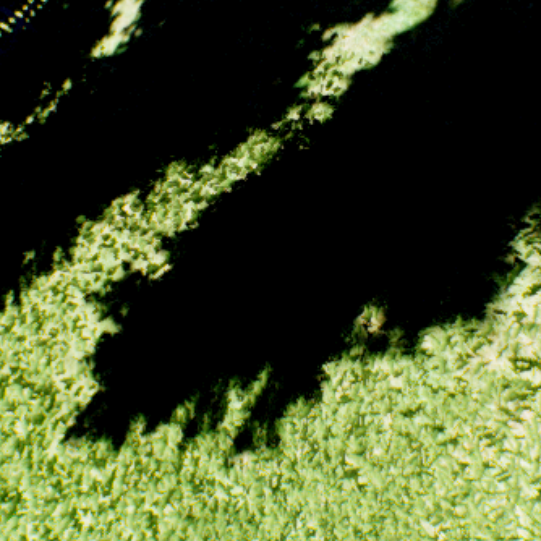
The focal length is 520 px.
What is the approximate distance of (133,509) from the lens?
183 inches

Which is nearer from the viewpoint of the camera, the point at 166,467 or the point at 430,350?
the point at 430,350

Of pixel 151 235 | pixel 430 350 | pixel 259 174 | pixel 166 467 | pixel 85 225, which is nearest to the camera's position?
pixel 430 350

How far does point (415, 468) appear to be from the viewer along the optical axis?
3471 mm

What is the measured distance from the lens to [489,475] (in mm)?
3198

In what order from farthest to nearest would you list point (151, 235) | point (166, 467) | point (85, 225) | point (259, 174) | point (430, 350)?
point (85, 225)
point (151, 235)
point (259, 174)
point (166, 467)
point (430, 350)

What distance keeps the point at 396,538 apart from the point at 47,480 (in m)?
3.52

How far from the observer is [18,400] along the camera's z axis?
612cm

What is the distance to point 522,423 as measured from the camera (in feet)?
10.4

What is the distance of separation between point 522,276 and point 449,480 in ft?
4.48

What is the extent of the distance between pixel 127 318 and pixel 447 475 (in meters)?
3.54

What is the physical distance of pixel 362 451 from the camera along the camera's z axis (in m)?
3.65

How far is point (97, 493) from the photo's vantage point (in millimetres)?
4959

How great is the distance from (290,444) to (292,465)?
134 millimetres

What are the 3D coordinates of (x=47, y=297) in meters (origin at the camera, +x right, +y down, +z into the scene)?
(-2.66, 0.25, 6.59)

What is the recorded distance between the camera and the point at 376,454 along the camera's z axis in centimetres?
366

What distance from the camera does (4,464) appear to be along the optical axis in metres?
5.91

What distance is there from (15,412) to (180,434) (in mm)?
2415

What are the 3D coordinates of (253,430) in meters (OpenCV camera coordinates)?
(-0.11, 1.18, 4.25)

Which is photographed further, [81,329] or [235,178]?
[81,329]

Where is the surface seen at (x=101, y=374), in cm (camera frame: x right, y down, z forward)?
(-165, 97, 551)

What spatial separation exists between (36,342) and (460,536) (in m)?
4.95

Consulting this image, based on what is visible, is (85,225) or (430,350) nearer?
(430,350)
